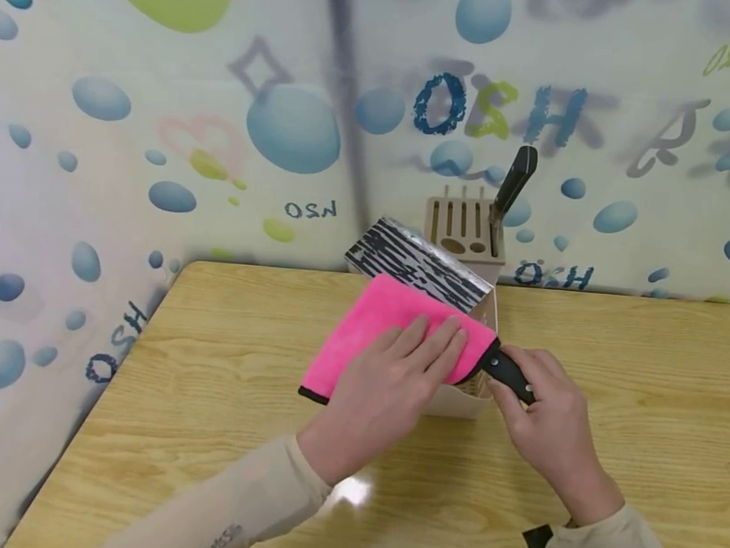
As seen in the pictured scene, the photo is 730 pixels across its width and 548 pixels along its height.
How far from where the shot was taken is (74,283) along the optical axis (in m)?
0.559

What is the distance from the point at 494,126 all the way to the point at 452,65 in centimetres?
9.9

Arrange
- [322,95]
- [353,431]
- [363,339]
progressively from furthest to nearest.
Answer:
1. [322,95]
2. [363,339]
3. [353,431]

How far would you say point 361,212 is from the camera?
2.104ft

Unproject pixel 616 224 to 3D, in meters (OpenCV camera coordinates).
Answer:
(0.368, -0.081, 0.598)

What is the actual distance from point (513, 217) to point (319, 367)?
0.390 meters

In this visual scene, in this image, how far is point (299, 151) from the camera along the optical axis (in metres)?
0.562

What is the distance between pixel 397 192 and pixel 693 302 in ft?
1.695

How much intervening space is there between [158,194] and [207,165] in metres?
0.106

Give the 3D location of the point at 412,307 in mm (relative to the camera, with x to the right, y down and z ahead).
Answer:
(51, 39, 447)

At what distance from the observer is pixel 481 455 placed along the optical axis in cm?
53.1

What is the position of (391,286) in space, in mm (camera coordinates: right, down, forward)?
(29, 15, 460)

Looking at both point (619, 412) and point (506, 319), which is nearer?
point (619, 412)

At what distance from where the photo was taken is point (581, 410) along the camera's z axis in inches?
13.30

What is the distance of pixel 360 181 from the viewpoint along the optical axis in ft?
1.939

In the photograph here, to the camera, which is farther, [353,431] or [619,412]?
[619,412]

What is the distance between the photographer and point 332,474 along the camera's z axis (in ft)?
1.072

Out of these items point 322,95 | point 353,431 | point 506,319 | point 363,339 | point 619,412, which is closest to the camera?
point 353,431

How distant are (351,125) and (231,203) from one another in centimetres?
25.6

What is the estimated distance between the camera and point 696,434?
1.702ft

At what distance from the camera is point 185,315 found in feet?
2.345

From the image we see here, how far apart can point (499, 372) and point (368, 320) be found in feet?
0.457

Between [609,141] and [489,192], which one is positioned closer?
[609,141]
